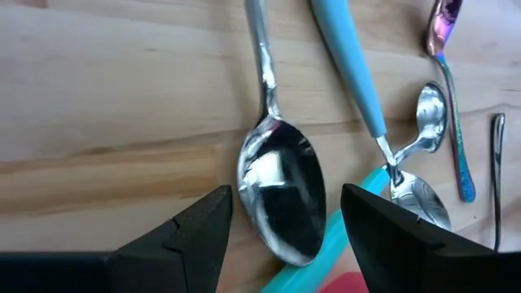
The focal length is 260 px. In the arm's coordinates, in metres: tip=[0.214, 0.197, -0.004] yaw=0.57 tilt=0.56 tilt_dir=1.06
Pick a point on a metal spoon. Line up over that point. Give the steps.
Metal spoon: pixel (281, 186)
Going straight down, the gripper lands at: (287, 194)
Gap right in the picture ≈ -0.004 m
Gap up in the picture ≈ 0.005 m
Picture right, in the arm's axes = (cos(yaw), sin(yaw)) = (cos(0.57), sin(0.57)) = (0.842, 0.540)
Picture up, in the arm's axes = (-sin(yaw), cos(yaw)) = (-0.540, 0.842)
Move = gap right · picture right + gap up · picture up = -0.004 · (0.842, 0.540) + 0.005 · (-0.540, 0.842) = (-0.006, 0.002) m
New position = tip + move = (0.214, 0.197) + (-0.006, 0.002) = (0.208, 0.199) m
Length of the move = √((-0.006)² + 0.002²) = 0.006 m
Lined up already (within 0.02 m)? 0.006 < 0.02, so yes
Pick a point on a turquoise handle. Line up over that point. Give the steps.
Turquoise handle: pixel (355, 73)
Going straight down, the gripper lands at: (287, 194)
Gap right in the picture ≈ 0.040 m
Gap up in the picture ≈ 0.054 m
Picture right, in the arm's axes = (cos(yaw), sin(yaw)) = (cos(0.57), sin(0.57)) = (0.842, 0.540)
Picture up, in the arm's axes = (-sin(yaw), cos(yaw)) = (-0.540, 0.842)
Move = gap right · picture right + gap up · picture up = 0.040 · (0.842, 0.540) + 0.054 · (-0.540, 0.842) = (0.005, 0.067) m
New position = tip + move = (0.214, 0.197) + (0.005, 0.067) = (0.219, 0.264) m
Length of the move = √(0.005² + 0.067²) = 0.067 m
Lined up already (within 0.02 m)? 0.067 ≥ 0.02, so no
